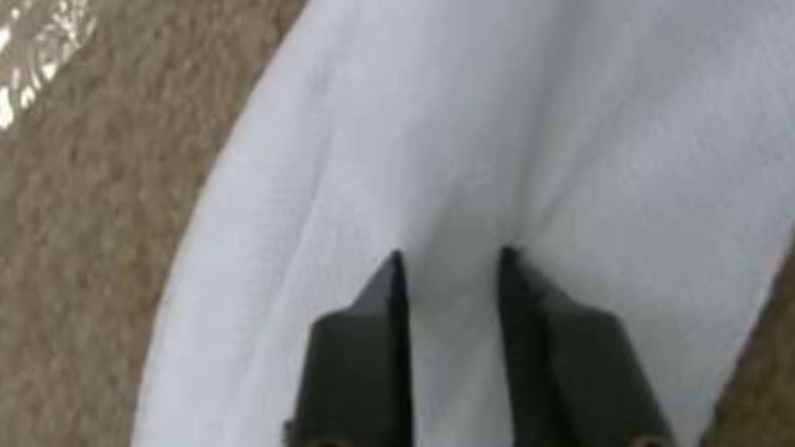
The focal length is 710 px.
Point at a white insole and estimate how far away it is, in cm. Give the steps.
Location: (602, 79)
Endpoints: (274, 59), (761, 312)
Size in pixels = sqrt((761 - 274)^2 + (312 - 59)^2) = 549 px
Physical size ≈ 9.9 cm
Depth = focal length * physical size / size in pixels = 710 * 9.9 / 549 = 12.8 cm
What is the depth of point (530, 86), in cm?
12.4
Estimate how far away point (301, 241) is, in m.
0.140
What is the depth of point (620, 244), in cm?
11.7
